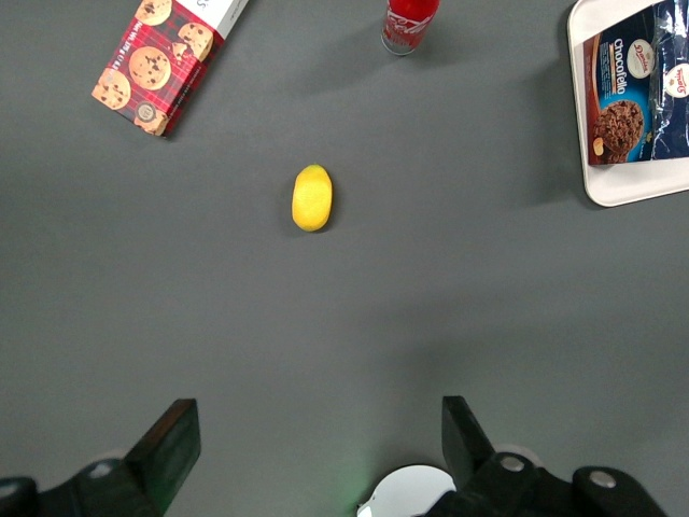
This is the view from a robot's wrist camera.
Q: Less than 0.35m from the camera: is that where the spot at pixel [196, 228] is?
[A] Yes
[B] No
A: B
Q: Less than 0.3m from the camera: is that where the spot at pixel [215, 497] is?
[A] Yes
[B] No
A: B
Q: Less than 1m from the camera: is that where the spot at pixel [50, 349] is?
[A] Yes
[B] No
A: A
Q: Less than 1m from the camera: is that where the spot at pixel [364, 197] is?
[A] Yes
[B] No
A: A
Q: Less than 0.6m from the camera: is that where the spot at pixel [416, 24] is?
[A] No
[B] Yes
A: B
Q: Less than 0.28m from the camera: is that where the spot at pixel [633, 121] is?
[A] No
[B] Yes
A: A
